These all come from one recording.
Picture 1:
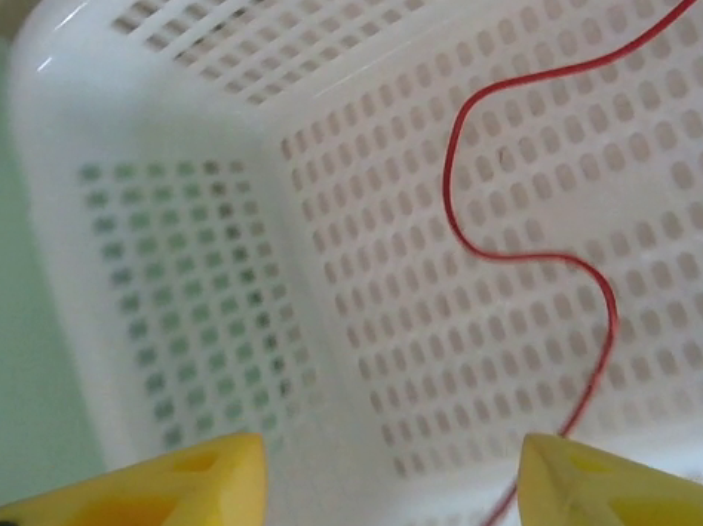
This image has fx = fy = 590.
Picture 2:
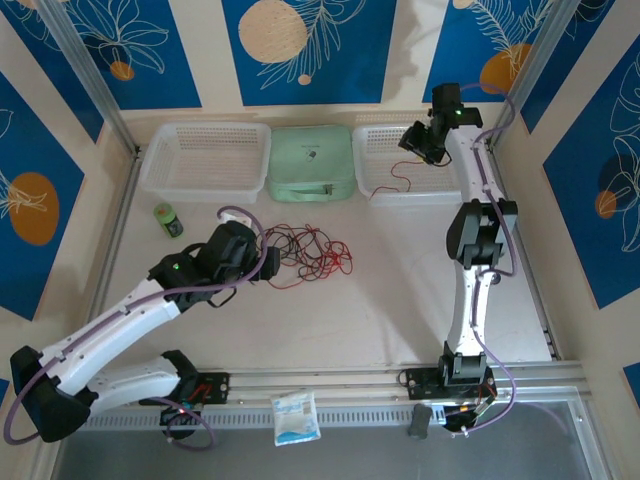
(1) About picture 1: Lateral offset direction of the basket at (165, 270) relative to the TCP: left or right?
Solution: left
